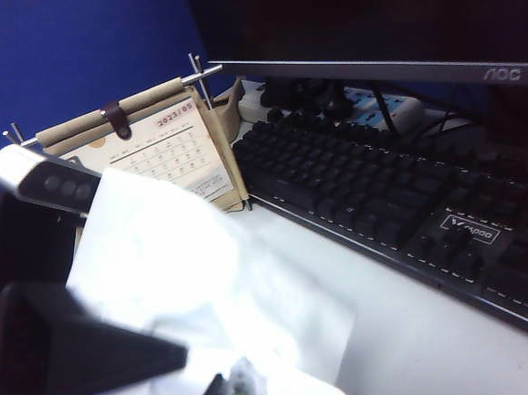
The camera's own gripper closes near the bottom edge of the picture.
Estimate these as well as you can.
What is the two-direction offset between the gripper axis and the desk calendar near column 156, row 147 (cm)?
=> To center the desk calendar near column 156, row 147 on the tool axis, the gripper moves 11.7 centimetres left and 8.7 centimetres down.
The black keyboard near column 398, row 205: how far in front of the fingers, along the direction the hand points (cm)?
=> The black keyboard near column 398, row 205: 25.4 centimetres.
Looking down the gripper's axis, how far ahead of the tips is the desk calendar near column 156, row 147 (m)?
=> Roughly 0.356 metres ahead of the tips.
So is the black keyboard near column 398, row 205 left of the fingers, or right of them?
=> I'd say right.
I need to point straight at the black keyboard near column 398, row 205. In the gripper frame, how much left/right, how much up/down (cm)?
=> The gripper should go 11.8 centimetres right and 9.8 centimetres down.
